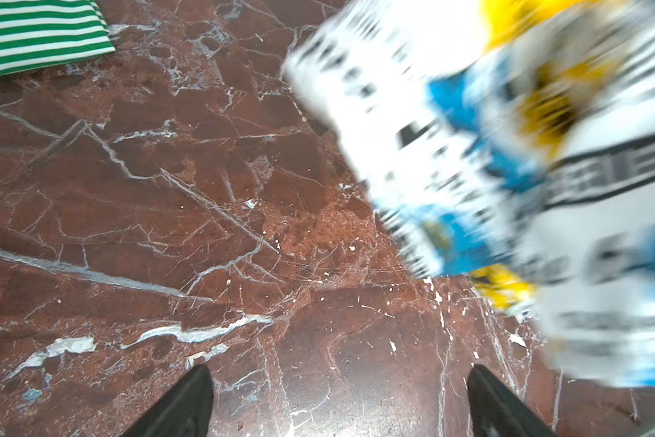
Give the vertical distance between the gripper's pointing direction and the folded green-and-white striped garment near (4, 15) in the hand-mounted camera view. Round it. Up: 12 centimetres.
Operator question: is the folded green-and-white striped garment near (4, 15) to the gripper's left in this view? Yes.
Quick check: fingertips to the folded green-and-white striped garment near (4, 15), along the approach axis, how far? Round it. Roughly 24 centimetres.
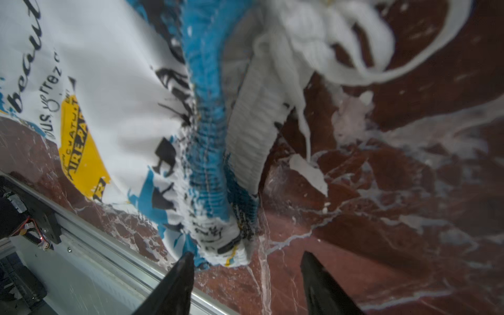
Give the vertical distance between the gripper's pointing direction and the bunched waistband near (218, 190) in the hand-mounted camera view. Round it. Up: 4 centimetres.
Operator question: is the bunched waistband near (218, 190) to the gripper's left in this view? Yes.
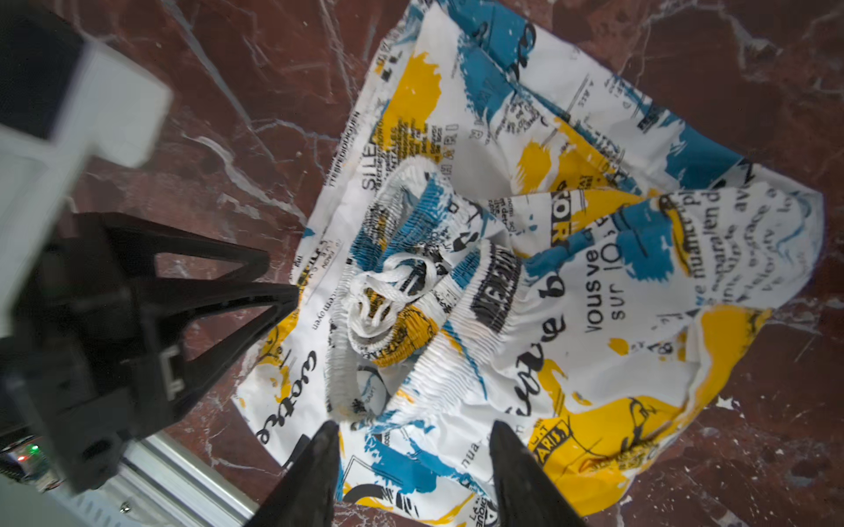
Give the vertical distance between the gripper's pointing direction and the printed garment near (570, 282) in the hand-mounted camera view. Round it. Up: 2 centimetres.
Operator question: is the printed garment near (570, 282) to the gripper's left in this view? No.
